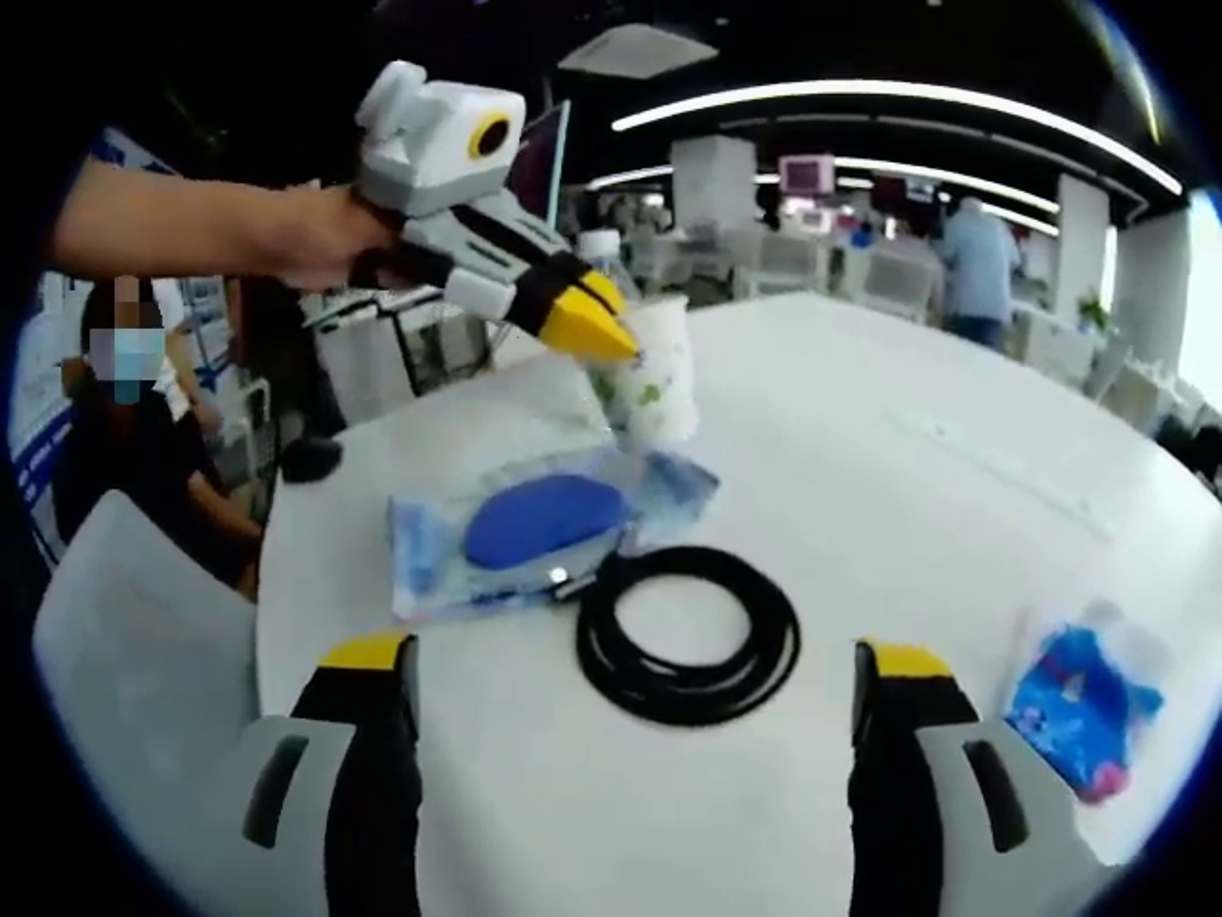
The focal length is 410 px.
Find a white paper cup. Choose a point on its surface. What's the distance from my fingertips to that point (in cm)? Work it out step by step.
Where the fingertips would meet: at (661, 630), depth: about 12.8 cm
White paper cup: at (646, 392), depth: about 21.3 cm
Ahead = object depth - fingertip depth = 21.3 - 12.8 = 8.5 cm
Right of the fingertips: about -0.2 cm
Down from the fingertips: about -9.4 cm
Straight-line distance = sqrt(ahead^2 + right^2 + down^2) = sqrt(8.5^2 + (-0.2)^2 + (-9.4)^2) = 12.7 cm
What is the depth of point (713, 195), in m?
4.271
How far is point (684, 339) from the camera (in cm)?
21.0
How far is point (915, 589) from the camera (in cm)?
19.2
